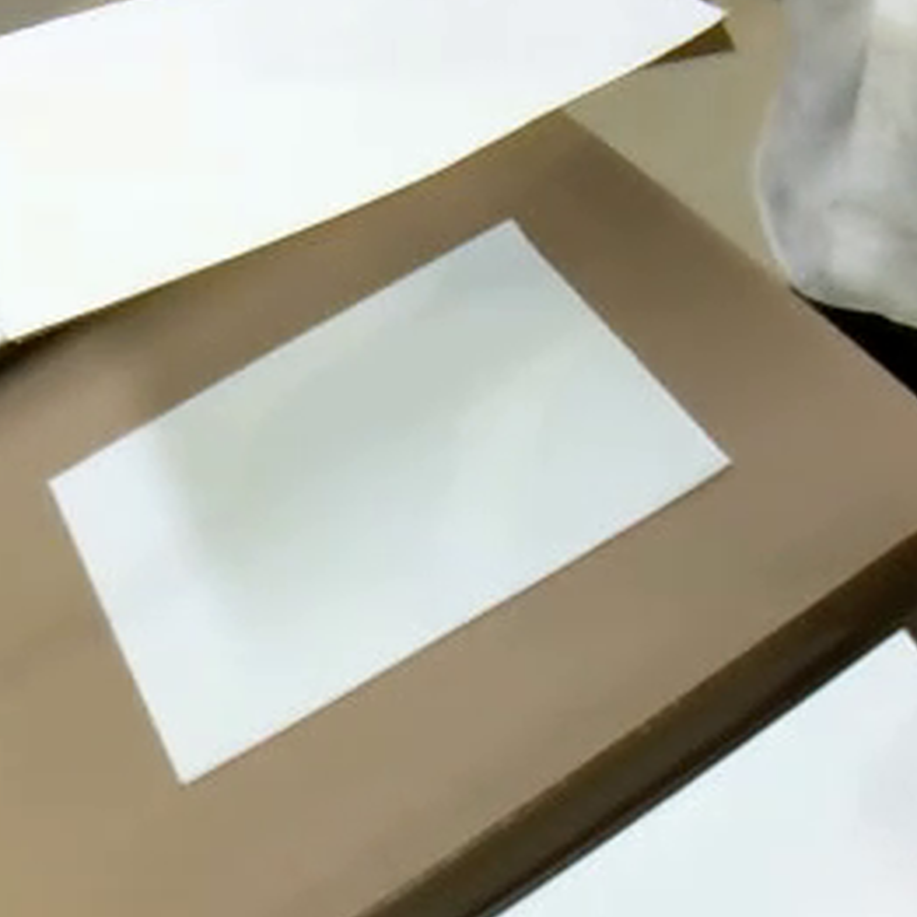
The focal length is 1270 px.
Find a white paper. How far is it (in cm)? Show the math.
Position in the image: (463, 435)
Opposite edges: (117, 633), (617, 344)
Span in the image = sqrt((617 - 117)^2 + (633 - 344)^2) = 578 px
Physical span ≈ 29.0 cm
Depth = focal length * physical span / span in the image = 1270 * 29.0 / 578 = 63.7 cm
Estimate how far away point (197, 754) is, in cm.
56.8
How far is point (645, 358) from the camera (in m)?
0.623
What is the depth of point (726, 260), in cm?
64.4
